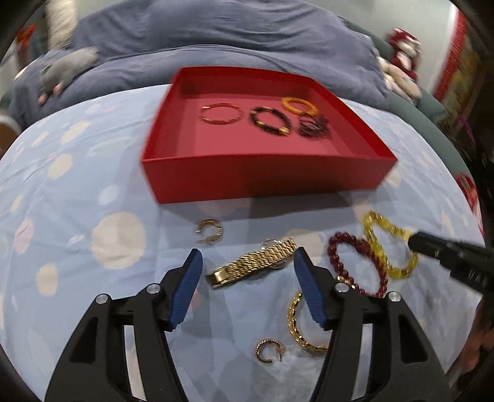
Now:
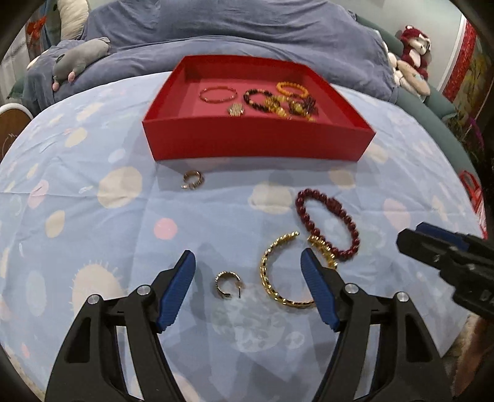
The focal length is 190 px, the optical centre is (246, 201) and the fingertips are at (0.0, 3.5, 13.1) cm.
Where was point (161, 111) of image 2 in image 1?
[159, 142]
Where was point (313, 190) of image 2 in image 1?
[343, 233]
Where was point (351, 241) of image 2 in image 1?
[380, 282]
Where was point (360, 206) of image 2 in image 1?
[384, 241]
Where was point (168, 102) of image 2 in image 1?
[166, 128]
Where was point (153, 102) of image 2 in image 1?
[150, 132]
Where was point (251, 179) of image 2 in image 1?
[276, 226]
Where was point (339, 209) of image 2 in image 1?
[368, 250]
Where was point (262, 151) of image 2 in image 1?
[285, 190]
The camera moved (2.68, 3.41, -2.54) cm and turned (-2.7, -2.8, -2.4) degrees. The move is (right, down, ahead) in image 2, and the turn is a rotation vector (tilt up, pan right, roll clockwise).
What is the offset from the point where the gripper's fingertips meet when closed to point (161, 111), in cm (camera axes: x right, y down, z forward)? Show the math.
Same point in image 1: (159, 142)
Lens distortion: too large to triangulate
Depth by eye ≈ 17.9 cm
Right of the camera ≈ -9.5 cm
Down from the camera ≈ -10.0 cm
Offset = (right, down, depth) - fingertips = (-9.5, -10.0, 17.9) - (0.0, 3.5, 13.1) = (-9.5, -13.5, 4.8) cm
Between the fingers? no
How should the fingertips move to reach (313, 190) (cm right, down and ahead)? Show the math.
Same point in image 1: (343, 233)
Lens distortion: too large to triangulate
Depth by eye ≈ 16.8 cm
Right of the camera ≈ 6.1 cm
Down from the camera ≈ -1.0 cm
Offset = (right, down, depth) - fingertips = (6.1, -1.0, 16.8) - (0.0, 3.5, 13.1) = (6.1, -4.5, 3.7) cm
Between the fingers? no
